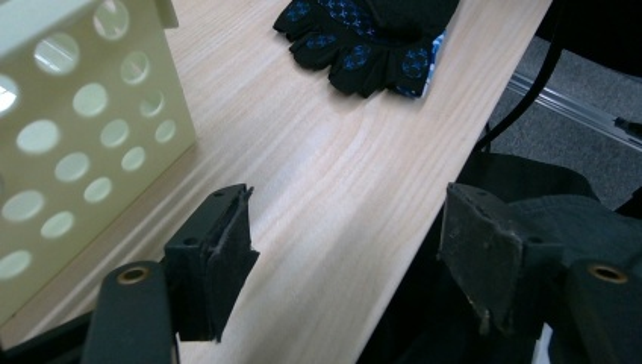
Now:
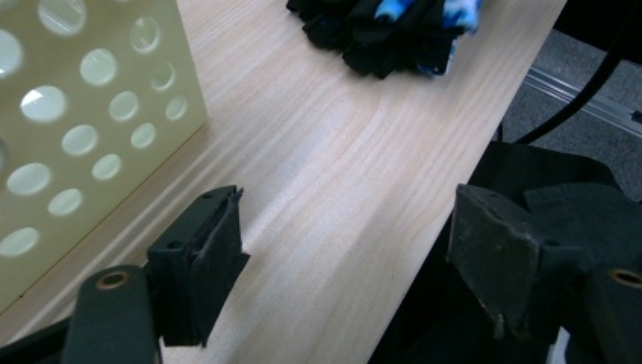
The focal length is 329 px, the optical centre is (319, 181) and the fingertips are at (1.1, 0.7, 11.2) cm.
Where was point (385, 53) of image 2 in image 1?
[368, 74]
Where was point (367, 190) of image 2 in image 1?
[349, 206]
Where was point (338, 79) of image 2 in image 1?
[323, 99]
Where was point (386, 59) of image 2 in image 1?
[369, 80]
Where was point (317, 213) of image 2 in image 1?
[301, 230]
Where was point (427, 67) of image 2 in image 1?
[406, 89]
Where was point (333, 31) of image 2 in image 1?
[319, 52]
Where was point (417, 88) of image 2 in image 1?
[398, 107]
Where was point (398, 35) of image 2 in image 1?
[380, 58]
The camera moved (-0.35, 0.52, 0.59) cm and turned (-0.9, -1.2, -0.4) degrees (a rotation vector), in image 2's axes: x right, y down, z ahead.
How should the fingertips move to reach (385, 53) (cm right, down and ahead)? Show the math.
Same point in image 1: (368, 74)
Lens distortion: small
Corrected for the turn = (368, 74) rotated by (0.9, 1.2, 0.4) degrees = (376, 68)
Disparity in y = 68 − 53 = 15 px
Pixels from centre = 68 − 181 = -113 px
Depth = (focal length × move down − pixels from centre × move ahead) ÷ disparity = (329 × 0.52 − (-113) × 0.59) ÷ 15 = (171.08 − (-66.67)) ÷ 15 = 237.75 ÷ 15 = 15.8 cm
Right of the camera = (x − centre x) × depth ÷ focal length = (385 − 319) × 15.8 ÷ 329 = 3.2 cm
Down from the camera = (y − centre y) × depth ÷ focal length = (53 − 181) × 15.8 ÷ 329 = -6.1 cm
Offset = (right, down, depth) − fingertips = (3.2, -6.1, 15.8) − (1.1, 0.7, 11.2) = (2.1, -6.8, 4.6) cm
Between the fingers? no
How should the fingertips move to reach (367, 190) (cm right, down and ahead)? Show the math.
Same point in image 1: (349, 206)
Lens distortion: small
Corrected for the turn = (349, 206) rotated by (0.9, 1.2, 0.4) degrees = (356, 201)
Disparity in x = 356 − 367 = -11 px
Pixels from centre = 356 − 319 = 37 px
Depth = (focal length × move right − pixels from centre × move ahead) ÷ disparity = (329 × (-0.35) − 37 × 0.59) ÷ (-11) = (-115.15 − 21.83) ÷ (-11) = -136.98 ÷ (-11) = 12.5 cm
Right of the camera = (x − centre x) × depth ÷ focal length = (367 − 319) × 12.5 ÷ 329 = 1.8 cm
Down from the camera = (y − centre y) × depth ÷ focal length = (190 − 181) × 12.5 ÷ 329 = 0.3 cm
Offset = (right, down, depth) − fingertips = (1.8, 0.3, 12.5) − (1.1, 0.7, 11.2) = (0.7, -0.4, 1.3) cm
Between the fingers? maybe
